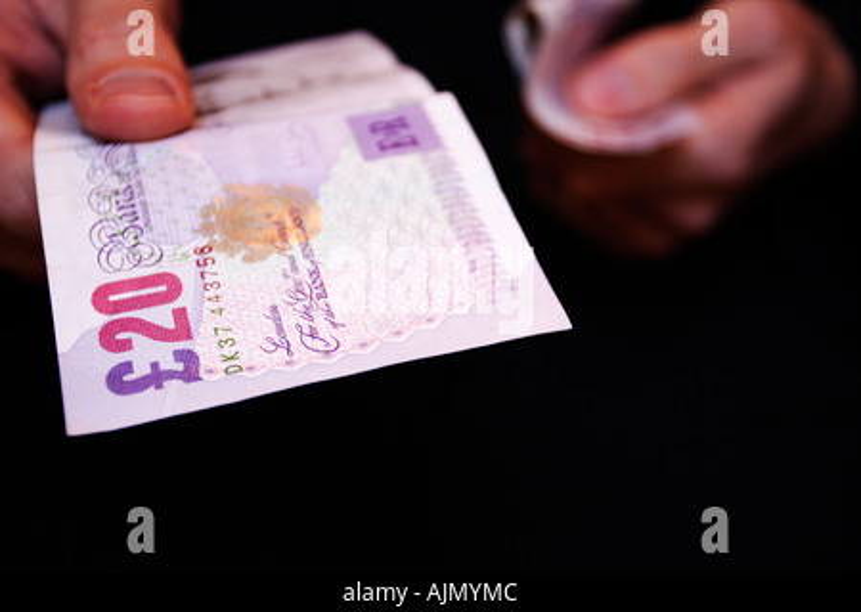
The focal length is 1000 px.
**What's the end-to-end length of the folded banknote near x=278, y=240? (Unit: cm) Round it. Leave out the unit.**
8

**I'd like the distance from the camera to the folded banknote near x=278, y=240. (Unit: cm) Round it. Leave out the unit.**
17

